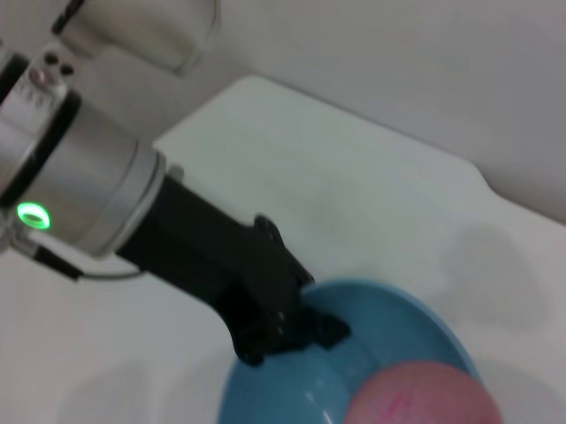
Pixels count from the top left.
**Question:** Which is further into the scene, the point at (536,257) or the point at (348,40)? Answer in a sentence.
**Answer:** The point at (348,40) is farther.

**Question:** distance from the point at (349,195) to the point at (536,257)? Tell me briefly.
**Answer:** Close to 185 mm.

**Question:** I need the actual distance from the point at (406,247) to the point at (465,69), not the on-screen one. Answer in a sentence.
**Answer:** It comes to 157 mm.

**Question:** Quick one: depth of the point at (481,192)? Answer in a sentence.
**Answer:** I'd say 487 mm.

**Question:** Tell me the distance between the camera and the point at (465,69). Answer in a sentence.
**Answer:** That's 439 mm.

**Question:** Camera-wise, the point at (133,380) or the point at (349,195), which is closer? Answer in a sentence.
**Answer:** The point at (133,380) is in front.

**Question:** I need to know if the point at (406,247) is closer than 210 mm to the camera.
**Answer:** No

**Question:** Can you estimate how far the point at (481,192) is from the point at (348,40)? Tell me briefly.
**Answer:** Around 197 mm, point to point.

